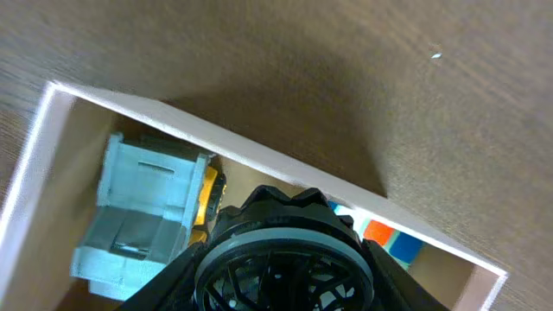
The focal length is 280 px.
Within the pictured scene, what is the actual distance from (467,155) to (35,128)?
26.4 cm

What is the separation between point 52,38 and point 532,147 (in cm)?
36.3

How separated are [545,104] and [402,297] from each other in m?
0.251

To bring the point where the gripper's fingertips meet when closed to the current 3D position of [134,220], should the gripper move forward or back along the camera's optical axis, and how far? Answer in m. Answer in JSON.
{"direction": "forward", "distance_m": 0.040}

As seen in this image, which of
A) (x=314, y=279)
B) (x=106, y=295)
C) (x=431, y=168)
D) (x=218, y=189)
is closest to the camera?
(x=314, y=279)

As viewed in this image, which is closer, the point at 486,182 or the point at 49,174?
the point at 49,174

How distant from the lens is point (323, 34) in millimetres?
199

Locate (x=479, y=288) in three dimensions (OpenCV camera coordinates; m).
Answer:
(0.088, 0.057, 0.119)

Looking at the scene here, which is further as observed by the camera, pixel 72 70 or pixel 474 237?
pixel 474 237

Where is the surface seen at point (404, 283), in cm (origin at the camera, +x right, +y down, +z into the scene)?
(3.1, 3.0, 6.5)

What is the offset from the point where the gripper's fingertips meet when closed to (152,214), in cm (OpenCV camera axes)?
(-6.0, -0.5, 4.3)

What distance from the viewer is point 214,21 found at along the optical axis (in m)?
0.192

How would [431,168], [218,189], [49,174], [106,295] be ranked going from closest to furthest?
[49,174], [106,295], [218,189], [431,168]

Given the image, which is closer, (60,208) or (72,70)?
(60,208)

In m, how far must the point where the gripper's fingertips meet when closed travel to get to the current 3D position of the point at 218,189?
0.089

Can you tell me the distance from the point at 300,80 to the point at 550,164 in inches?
8.41

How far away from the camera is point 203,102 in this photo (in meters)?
0.198

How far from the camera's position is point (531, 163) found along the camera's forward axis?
0.729 feet

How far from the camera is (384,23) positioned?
0.201m

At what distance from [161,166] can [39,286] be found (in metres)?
0.081

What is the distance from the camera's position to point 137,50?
191 mm

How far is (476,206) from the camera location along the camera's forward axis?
0.732ft

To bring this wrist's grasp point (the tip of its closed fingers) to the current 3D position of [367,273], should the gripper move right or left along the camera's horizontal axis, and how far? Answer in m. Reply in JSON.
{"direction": "right", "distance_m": 0.026}

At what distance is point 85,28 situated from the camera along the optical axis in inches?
7.35

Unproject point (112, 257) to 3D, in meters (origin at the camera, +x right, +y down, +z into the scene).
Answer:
(-0.073, 0.047, 0.126)

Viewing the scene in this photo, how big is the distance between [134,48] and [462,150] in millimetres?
254

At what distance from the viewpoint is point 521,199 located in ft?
0.739
